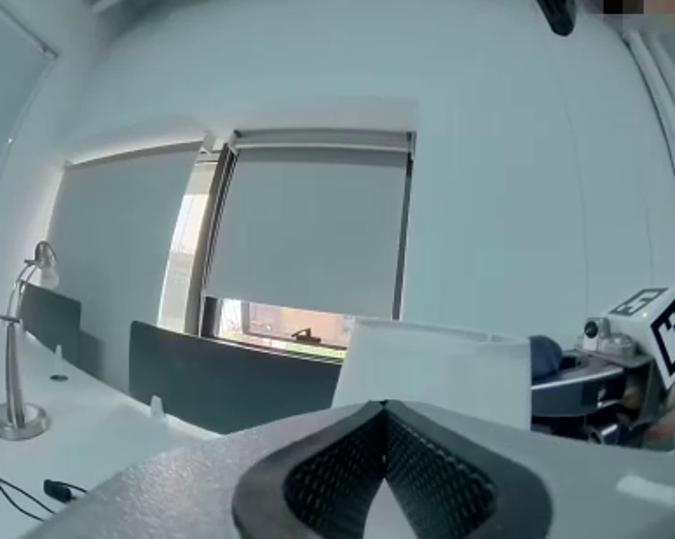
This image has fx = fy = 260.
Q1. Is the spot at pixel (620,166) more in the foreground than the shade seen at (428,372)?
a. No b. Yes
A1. a

